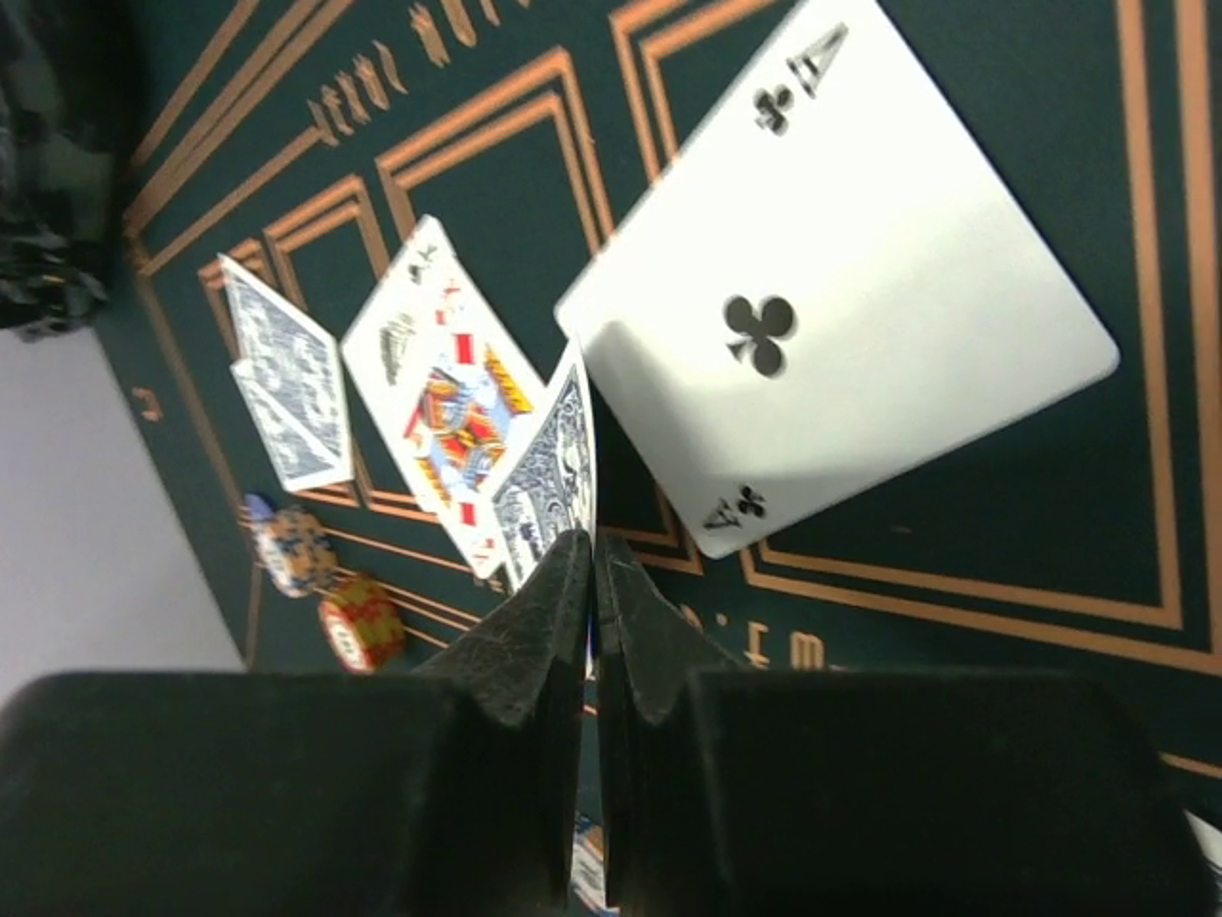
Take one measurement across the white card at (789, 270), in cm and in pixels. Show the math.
Actual size ≈ 6.4 cm
Opposite edges: (697, 131), (918, 463)
Size in pixels = √((918 - 697)² + (463 - 131)²) = 399 px
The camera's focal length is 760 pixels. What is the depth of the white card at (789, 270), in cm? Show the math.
Distance = focal length · actual size / size in pixels = 760 · 6.4 / 399 = 12.2 cm
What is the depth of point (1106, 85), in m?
0.082
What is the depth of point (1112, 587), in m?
0.102
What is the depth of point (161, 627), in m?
0.659
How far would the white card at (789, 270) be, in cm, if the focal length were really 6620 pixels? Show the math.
Distance = focal length · actual size / size in pixels = 6620 · 6.4 / 399 = 106.2 cm
